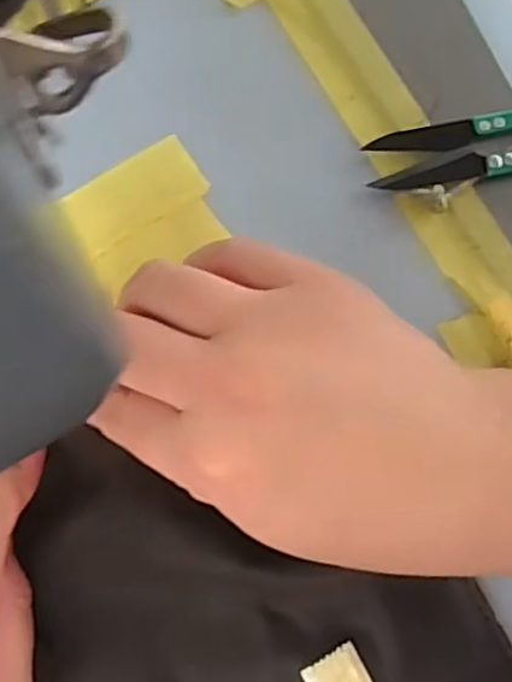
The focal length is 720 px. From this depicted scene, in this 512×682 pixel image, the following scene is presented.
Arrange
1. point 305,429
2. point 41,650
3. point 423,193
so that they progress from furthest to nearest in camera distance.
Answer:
1. point 423,193
2. point 41,650
3. point 305,429

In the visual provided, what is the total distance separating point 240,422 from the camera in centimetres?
17.8

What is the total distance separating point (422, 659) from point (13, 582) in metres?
0.128

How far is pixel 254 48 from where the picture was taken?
0.865ft

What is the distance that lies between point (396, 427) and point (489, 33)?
160mm

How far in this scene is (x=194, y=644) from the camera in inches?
8.88

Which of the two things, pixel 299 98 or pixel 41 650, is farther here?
pixel 299 98

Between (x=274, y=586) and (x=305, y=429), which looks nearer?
(x=305, y=429)

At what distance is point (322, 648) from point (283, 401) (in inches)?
3.75

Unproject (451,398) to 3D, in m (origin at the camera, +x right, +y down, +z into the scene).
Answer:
(0.052, 0.015, 0.196)

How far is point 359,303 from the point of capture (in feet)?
0.652

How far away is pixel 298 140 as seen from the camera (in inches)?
10.22

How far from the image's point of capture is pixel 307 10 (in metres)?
0.264

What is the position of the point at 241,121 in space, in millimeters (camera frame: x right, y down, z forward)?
(-5, -79, 262)

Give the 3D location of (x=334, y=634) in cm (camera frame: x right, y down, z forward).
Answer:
(2.5, 9.3, 22.7)

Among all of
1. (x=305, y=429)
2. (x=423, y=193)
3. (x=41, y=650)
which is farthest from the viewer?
(x=423, y=193)

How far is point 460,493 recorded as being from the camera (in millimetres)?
190

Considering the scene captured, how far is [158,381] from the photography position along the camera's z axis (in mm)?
185

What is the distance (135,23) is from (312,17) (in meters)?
0.064

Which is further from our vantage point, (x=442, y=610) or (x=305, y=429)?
(x=442, y=610)

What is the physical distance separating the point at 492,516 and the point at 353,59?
163 millimetres

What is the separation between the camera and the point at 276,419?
0.178m

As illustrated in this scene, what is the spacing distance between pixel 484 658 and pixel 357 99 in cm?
19.0
